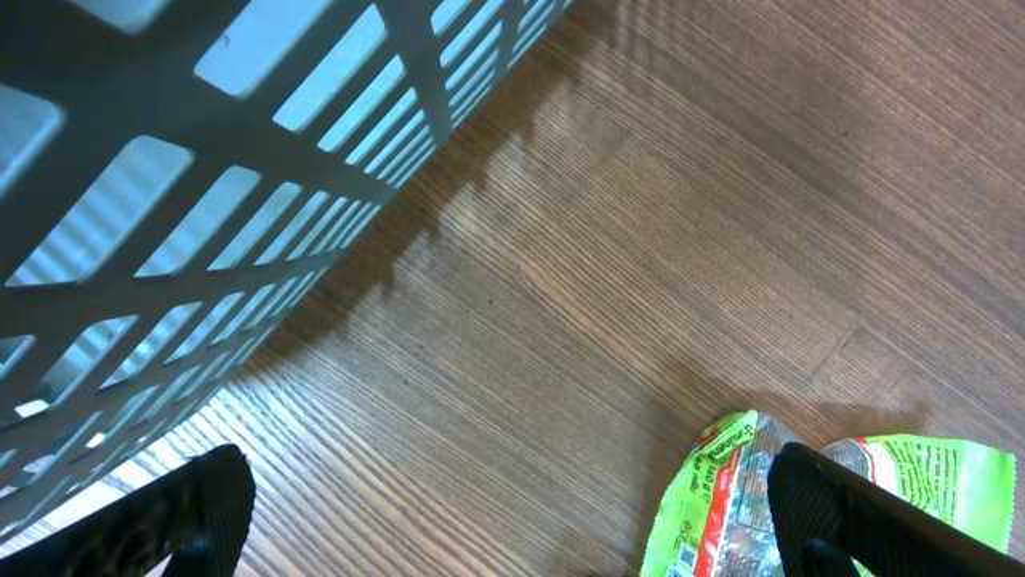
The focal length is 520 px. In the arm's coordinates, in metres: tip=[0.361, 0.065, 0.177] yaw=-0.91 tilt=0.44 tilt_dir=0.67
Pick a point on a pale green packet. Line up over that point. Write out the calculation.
Pale green packet: pixel (948, 475)
Where the gripper would land: (513, 346)
Offset right in the picture: about 0.226 m
Offset up in the picture: about -0.063 m
Picture right, in the arm's axes = (cos(yaw), sin(yaw)) = (cos(-0.91), sin(-0.91)) = (0.614, -0.790)
Picture up, in the arm's axes = (-sin(yaw), cos(yaw)) = (0.790, 0.614)
Move = offset right * picture right + offset up * picture up = 0.226 * (0.614, -0.790) + (-0.063) * (0.790, 0.614) = (0.089, -0.217) m
Target = tip + move = (0.361, 0.065) + (0.089, -0.217) = (0.450, -0.152) m
Length of the move = sqrt(0.089^2 + (-0.217)^2) = 0.235 m
Lined up before the move (within 0.02 m)? 0.235 >= 0.02, so no
